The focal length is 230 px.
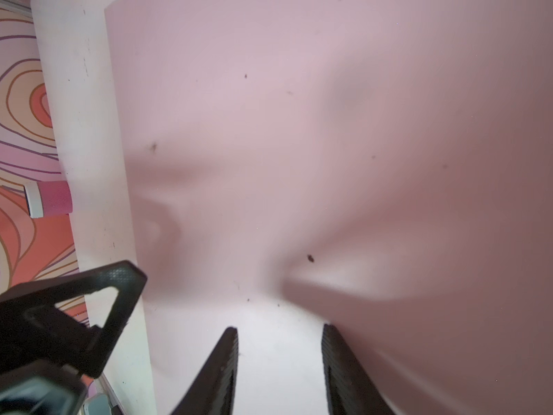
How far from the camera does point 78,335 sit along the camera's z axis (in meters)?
0.14

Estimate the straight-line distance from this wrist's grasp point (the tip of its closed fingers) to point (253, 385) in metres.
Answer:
0.07

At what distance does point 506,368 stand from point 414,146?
0.06 metres

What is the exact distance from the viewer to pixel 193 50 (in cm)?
11.8

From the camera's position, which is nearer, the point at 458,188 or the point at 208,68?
the point at 458,188

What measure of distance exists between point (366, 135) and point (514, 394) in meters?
0.08

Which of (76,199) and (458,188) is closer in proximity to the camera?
(458,188)

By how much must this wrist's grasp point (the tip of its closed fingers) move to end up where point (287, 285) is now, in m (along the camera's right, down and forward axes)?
(0.006, -0.016, 0.014)

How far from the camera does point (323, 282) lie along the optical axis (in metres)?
0.10

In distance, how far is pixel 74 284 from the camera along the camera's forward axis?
0.13 m

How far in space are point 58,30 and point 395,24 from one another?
1.666ft

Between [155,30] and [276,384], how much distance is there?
20.1 cm

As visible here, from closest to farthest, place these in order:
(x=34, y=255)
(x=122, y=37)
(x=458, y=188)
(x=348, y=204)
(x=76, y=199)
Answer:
(x=458, y=188), (x=348, y=204), (x=122, y=37), (x=76, y=199), (x=34, y=255)

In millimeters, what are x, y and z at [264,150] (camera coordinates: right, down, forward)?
(-5, -22, 98)

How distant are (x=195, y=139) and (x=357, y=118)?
3.42 inches

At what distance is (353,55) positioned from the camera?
7.2 cm

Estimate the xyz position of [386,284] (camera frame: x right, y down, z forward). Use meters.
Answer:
(0.038, 0.025, 0.080)

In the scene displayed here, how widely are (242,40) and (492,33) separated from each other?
83mm

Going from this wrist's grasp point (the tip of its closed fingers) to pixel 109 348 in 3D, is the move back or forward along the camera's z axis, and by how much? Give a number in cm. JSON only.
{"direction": "forward", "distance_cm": 4.9}

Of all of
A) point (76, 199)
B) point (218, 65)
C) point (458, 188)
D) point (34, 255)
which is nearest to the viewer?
point (458, 188)

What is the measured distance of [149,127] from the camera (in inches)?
6.16

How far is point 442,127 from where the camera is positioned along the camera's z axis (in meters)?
0.06

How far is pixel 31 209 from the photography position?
0.42 meters

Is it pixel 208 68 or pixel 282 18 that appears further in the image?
pixel 208 68

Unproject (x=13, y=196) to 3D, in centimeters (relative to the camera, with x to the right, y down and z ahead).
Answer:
(-54.4, -2.1, 48.1)

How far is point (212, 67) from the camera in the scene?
111 mm

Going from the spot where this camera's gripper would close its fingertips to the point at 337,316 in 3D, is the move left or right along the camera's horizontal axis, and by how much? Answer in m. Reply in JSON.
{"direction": "right", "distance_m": 0.026}
